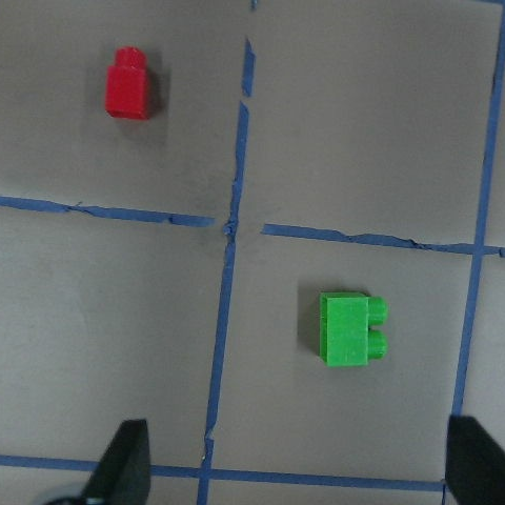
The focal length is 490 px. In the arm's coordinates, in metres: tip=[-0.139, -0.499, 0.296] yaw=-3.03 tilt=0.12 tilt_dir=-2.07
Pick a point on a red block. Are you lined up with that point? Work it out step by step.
Red block: at (126, 95)
Spot straight below the gripper: (250, 311)
Offset right in the image ≈ -0.103 m
Offset up in the image ≈ 0.190 m
Image right, in the arm's axes = (cos(yaw), sin(yaw)) = (cos(-3.03), sin(-3.03)) = (-0.994, -0.111)
Image up, in the arm's axes = (-sin(yaw), cos(yaw)) = (0.111, -0.994)
Move = offset right · image right + offset up · image up = -0.103 · (-0.994, -0.111) + 0.190 · (0.111, -0.994) = (0.123, -0.177) m
Goal = tip + move = (-0.139, -0.499) + (0.123, -0.177) = (-0.016, -0.676) m
Distance to move = √(0.123² + (-0.177)²) = 0.216 m
Lined up (within 0.02 m)? 0.216 ≥ 0.02, so no
